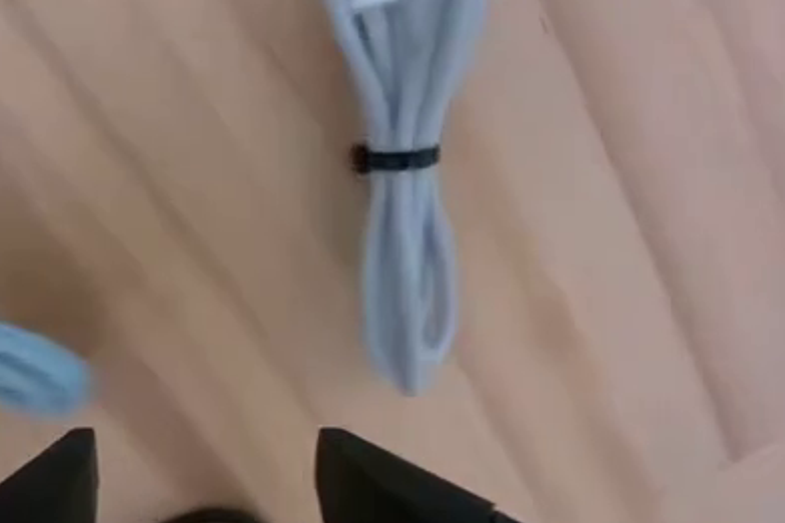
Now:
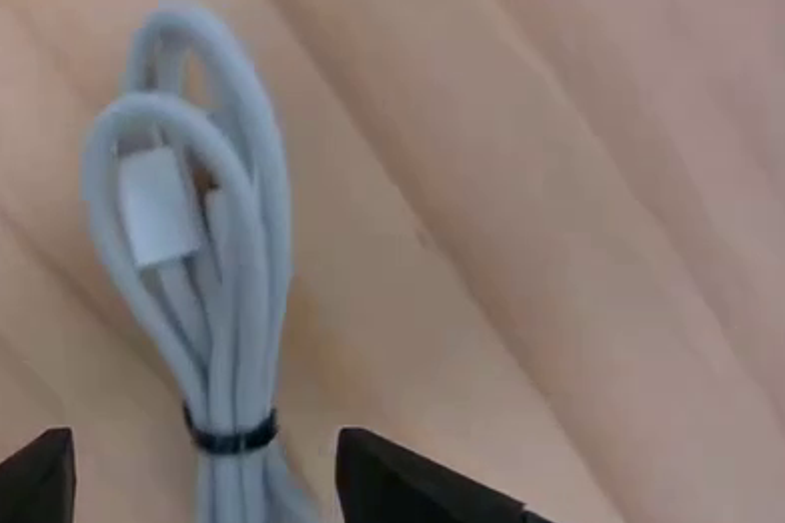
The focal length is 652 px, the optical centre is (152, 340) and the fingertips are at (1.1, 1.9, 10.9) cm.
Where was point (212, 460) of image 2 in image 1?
[389, 176]
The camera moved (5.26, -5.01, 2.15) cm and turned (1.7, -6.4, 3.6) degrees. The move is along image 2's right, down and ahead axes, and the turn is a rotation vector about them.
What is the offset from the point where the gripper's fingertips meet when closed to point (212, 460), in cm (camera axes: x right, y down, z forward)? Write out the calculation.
Match in image 1: (389, 176)
Lens distortion: small
Without the rotation = (389, 176) rotated by (-1.7, 6.4, -3.6) degrees = (462, 172)
Disparity in y = 172 − 460 = -288 px
Pixels from centre = 172 − 340 = -168 px
Depth = (focal length × move down − pixels from centre × move ahead) ÷ disparity = (652 × (-5.01) − (-168) × 2.15) ÷ (-288) = (-3266.52 − (-361.2)) ÷ (-288) = -2905.32 ÷ (-288) = 10.1 cm
Right of the camera = (x − centre x) × depth ÷ focal length = (212 − 152) × 10.1 ÷ 652 = 0.9 cm
Down from the camera = (y − centre y) × depth ÷ focal length = (460 − 340) × 10.1 ÷ 652 = 1.9 cm
From the fingertips = (right, down, depth) − fingertips = (0.9, 1.9, 10.1) − (1.1, 1.9, 10.9) = (-0.2, 0.0, -0.8) cm
If I closed now, would that point be between the fingertips? yes
